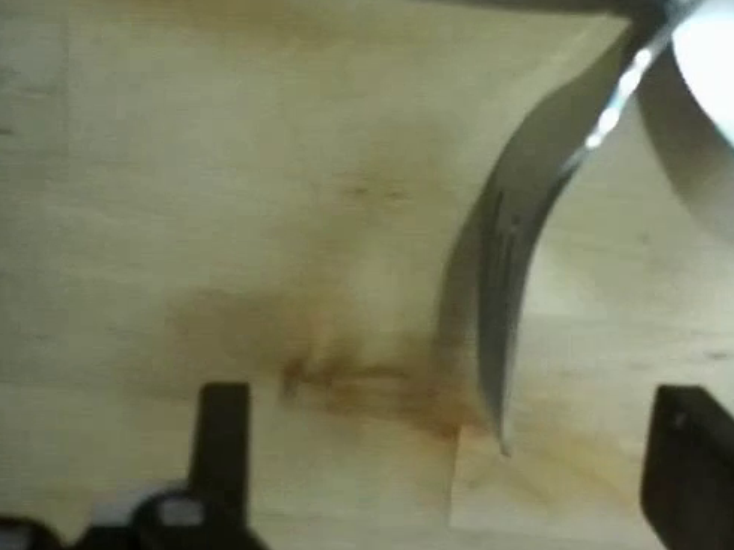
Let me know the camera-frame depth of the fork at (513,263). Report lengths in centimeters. around 18.5 centimeters
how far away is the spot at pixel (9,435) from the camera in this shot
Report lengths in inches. around 8.3 inches
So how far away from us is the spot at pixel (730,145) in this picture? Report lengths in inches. around 6.7 inches
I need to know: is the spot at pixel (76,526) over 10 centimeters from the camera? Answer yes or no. yes
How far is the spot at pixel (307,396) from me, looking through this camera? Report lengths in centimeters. around 20.7 centimeters
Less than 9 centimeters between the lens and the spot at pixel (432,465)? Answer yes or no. no
